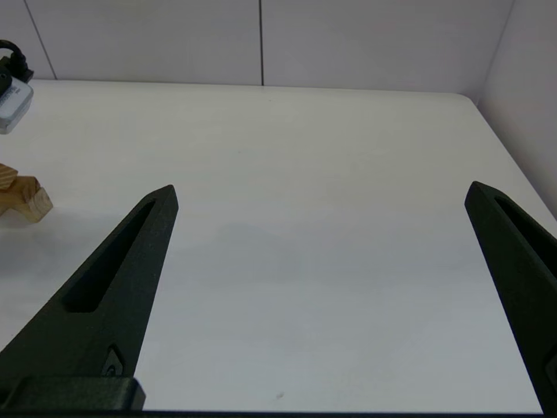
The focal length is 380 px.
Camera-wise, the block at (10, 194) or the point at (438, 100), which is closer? The nearer one is the block at (10, 194).
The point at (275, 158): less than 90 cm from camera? Yes.
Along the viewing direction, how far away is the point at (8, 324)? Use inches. The depth is 11.4 in.
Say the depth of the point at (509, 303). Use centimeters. Approximately 10.0 cm.
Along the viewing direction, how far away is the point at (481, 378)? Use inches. 11.3 in, roughly.
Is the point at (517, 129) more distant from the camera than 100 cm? No.
